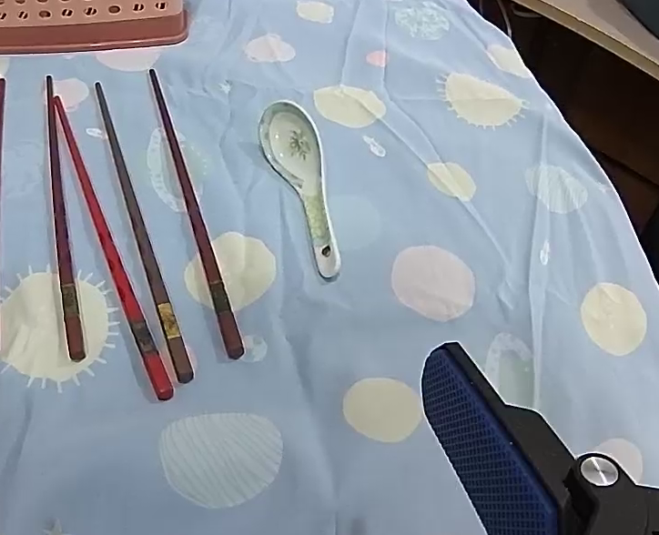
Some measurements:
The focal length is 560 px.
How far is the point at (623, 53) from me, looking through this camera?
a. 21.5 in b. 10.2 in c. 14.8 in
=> a
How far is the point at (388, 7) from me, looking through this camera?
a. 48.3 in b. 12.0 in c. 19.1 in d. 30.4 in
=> c
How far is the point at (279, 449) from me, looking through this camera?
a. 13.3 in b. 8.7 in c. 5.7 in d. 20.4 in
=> b
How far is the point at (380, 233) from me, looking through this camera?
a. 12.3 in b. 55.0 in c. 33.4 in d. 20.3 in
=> a
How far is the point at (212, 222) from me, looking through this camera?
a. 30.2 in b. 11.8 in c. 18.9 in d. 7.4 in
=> b
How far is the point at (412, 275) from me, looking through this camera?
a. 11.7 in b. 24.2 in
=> a
